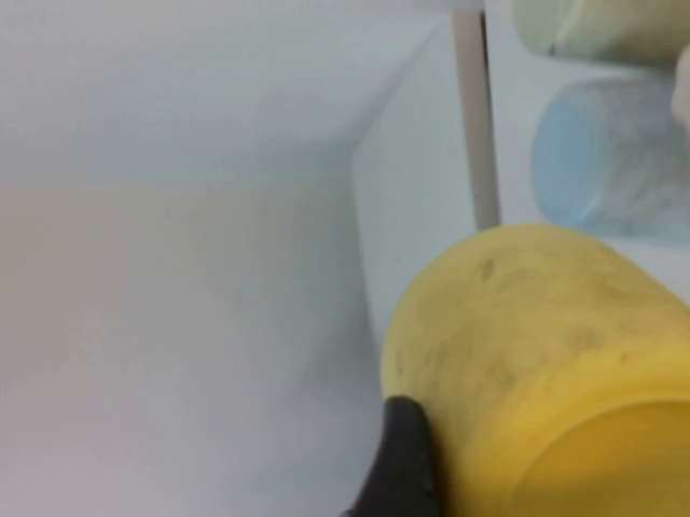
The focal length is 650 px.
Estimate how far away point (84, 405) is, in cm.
109.3
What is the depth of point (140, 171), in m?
1.12
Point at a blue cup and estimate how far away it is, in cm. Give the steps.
Position in the image: (610, 155)
Opposite edges: (610, 80), (610, 236)
Size in the image = 236 − 80 = 156 px
Physical size ≈ 5.7 cm
Distance = focal length × physical size / size in the image = 650 × 5.7 / 156 = 23.8 cm
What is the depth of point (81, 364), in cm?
109.7
